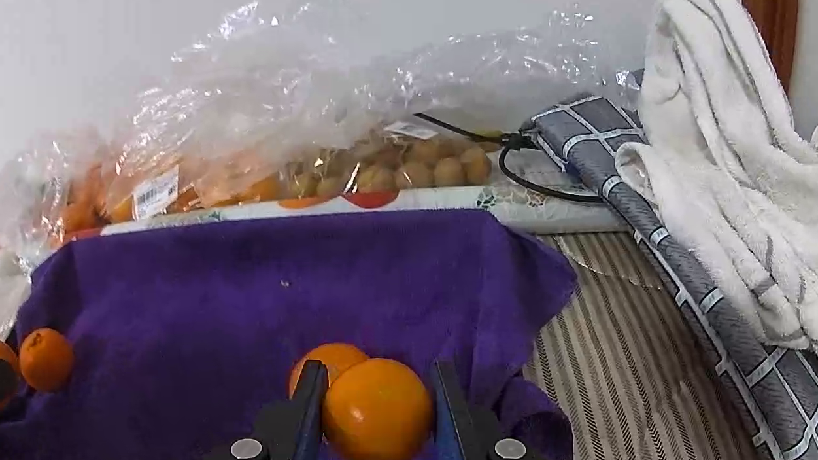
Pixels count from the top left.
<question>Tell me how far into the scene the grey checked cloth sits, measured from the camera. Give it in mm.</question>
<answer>around 136 mm</answer>
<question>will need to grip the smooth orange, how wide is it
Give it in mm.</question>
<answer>around 29 mm</answer>
